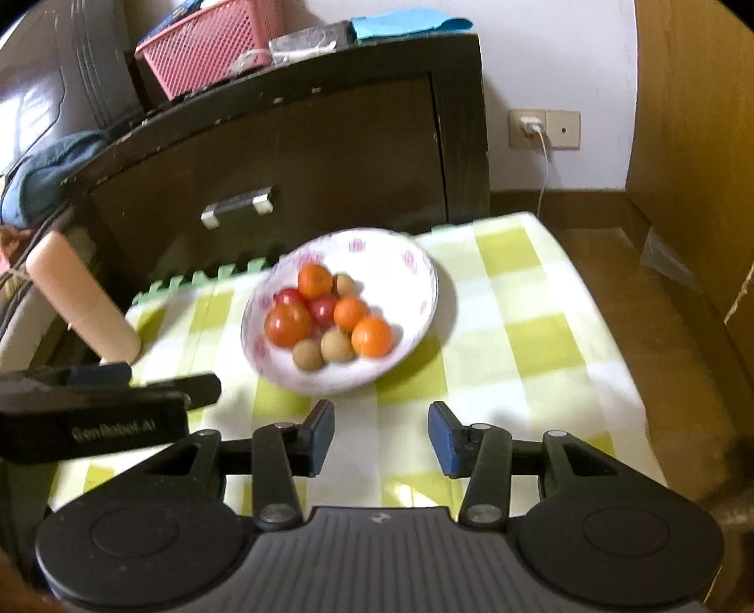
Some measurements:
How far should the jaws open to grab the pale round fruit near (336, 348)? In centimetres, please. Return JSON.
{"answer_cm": 2.5}
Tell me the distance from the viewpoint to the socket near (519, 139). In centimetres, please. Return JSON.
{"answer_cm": 64.2}
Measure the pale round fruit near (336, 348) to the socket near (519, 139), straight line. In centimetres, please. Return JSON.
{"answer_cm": 65.2}
